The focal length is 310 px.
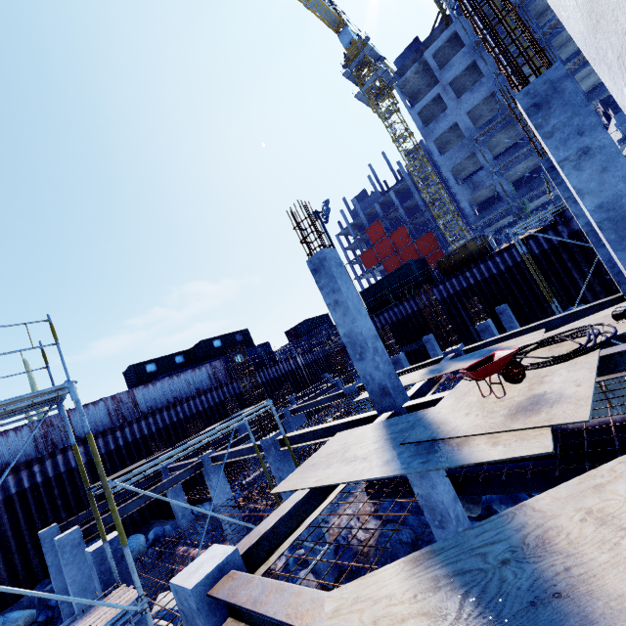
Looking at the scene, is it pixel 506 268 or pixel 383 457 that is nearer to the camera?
pixel 383 457

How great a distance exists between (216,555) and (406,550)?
7.77 meters

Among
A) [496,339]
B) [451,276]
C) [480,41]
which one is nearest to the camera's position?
[496,339]

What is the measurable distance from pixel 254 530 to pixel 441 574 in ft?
9.62

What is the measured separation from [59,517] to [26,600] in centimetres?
340

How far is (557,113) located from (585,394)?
398 centimetres

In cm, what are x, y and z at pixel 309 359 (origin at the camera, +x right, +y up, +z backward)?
(-43, -588, -3962)

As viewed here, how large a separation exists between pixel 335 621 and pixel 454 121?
42.6 m

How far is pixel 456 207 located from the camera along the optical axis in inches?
2408

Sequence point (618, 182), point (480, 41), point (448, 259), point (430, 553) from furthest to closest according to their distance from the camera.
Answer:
point (480, 41) → point (448, 259) → point (618, 182) → point (430, 553)

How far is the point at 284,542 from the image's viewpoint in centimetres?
437

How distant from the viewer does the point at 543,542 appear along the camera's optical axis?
6.82ft

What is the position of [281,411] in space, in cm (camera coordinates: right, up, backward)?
(-176, -546, -1738)

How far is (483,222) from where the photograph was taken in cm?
3428

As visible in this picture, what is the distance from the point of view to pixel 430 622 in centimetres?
189

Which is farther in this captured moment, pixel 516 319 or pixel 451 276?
pixel 451 276

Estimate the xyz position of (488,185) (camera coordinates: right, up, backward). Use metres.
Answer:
(18.84, 13.70, -33.59)

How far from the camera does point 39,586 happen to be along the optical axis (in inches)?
587

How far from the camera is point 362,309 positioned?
7719 mm

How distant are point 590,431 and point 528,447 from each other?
5.44 m

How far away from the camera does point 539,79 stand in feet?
15.2

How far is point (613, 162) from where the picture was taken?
4285mm

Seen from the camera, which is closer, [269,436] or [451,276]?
[269,436]
